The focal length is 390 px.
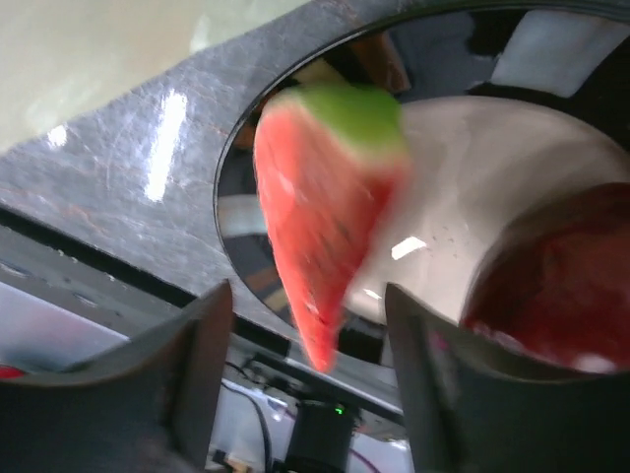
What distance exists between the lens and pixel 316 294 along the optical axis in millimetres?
149

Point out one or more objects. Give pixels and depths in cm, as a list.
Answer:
- green rind [356, 113]: 12.1 cm
- round dark red plastic fruit [561, 286]: 12.0 cm

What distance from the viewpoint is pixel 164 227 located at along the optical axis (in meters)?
0.25

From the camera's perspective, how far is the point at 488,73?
118 millimetres

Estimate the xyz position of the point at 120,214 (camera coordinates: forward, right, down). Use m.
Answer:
(0.254, -0.128, -0.015)

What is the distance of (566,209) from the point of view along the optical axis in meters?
0.14

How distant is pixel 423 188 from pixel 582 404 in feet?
0.43

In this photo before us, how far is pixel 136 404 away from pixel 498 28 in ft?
0.41

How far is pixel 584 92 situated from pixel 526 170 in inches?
1.46

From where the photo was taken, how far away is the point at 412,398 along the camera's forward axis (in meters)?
0.11

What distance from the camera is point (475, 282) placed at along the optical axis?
0.16 meters

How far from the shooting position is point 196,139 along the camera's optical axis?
19.1 centimetres

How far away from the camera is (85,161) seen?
222mm

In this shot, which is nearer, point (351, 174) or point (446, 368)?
point (446, 368)

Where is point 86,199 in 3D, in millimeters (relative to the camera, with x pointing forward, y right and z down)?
(251, -149, -25)

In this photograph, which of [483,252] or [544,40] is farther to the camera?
[483,252]

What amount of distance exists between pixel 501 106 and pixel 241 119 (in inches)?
3.67

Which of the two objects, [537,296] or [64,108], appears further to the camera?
[64,108]
